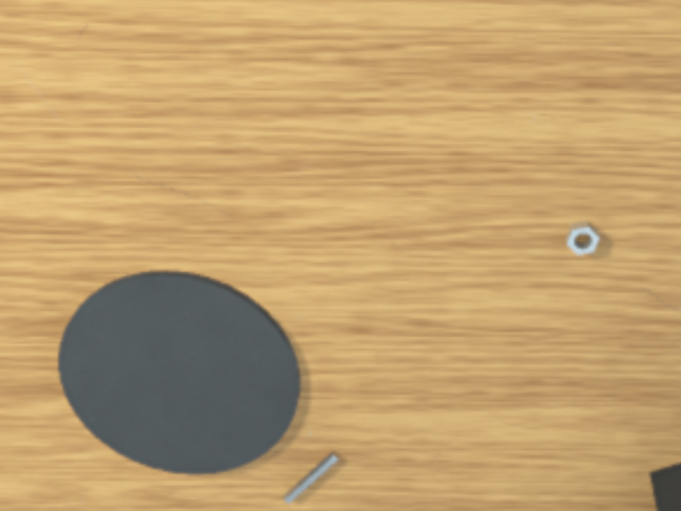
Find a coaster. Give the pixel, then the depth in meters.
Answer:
[180, 372], 0.412 meters

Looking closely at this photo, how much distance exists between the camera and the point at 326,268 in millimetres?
388

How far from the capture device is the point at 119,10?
1.156 ft

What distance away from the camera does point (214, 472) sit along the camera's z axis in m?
0.43

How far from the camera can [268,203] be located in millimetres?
378

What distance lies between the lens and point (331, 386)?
0.41m

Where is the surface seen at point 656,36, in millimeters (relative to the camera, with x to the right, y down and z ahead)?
(99, -69, 333)

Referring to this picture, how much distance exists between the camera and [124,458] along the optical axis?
440mm

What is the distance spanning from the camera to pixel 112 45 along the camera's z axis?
358 millimetres

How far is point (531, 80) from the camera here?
0.34 meters

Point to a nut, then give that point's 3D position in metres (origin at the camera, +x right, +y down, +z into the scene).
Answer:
(582, 245), at (0.083, -0.004, 0.368)

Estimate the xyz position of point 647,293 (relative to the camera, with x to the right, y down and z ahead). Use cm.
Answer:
(10.8, 1.4, 37.7)
